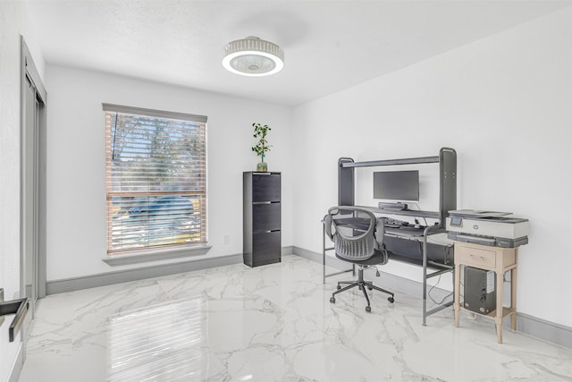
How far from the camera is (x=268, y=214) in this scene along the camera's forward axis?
4676 mm

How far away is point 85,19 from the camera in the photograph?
2.47 metres

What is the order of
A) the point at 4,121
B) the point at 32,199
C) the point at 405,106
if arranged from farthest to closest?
the point at 405,106 > the point at 32,199 > the point at 4,121

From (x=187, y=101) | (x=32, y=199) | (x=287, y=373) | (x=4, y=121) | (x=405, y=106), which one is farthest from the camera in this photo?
(x=187, y=101)

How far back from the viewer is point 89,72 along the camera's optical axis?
3584mm

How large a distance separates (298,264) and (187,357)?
2639 millimetres

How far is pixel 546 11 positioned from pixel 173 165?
4078mm

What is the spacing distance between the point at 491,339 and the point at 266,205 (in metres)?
3.07

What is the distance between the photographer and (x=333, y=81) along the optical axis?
3.97 metres

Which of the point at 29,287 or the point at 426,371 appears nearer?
the point at 426,371

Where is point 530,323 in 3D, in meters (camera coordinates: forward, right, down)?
(2.53, 2.00, 1.08)

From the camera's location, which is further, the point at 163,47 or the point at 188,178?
the point at 188,178

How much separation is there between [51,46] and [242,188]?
274cm

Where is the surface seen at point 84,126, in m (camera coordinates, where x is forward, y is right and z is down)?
(3.57, -2.32, -0.74)

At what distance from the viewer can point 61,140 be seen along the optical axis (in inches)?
136

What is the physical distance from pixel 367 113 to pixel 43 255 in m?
4.06

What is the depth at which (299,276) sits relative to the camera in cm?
407

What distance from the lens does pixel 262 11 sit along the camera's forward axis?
2.36 metres

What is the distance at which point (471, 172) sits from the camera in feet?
9.57

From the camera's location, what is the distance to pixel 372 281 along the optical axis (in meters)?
3.83

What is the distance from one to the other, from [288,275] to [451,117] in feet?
8.75

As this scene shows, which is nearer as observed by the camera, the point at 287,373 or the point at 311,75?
the point at 287,373

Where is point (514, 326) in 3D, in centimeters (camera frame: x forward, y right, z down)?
(259, 190, 113)
